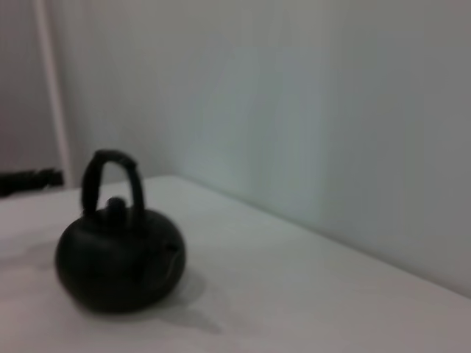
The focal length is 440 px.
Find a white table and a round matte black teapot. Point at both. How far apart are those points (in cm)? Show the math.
White table: at (309, 295), depth ≈ 46.4 cm
Round matte black teapot: at (118, 265), depth ≈ 40.7 cm
Difference across the image ≈ 18.7 cm
Depth difference = 46.4 − 40.7 = 5.7 cm
Total distance = √(difference across the image² + depth difference²) = √(18.7² + 5.7²) = 19.5 cm
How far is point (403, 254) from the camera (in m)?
0.53
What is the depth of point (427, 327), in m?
0.41
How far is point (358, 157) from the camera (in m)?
0.55
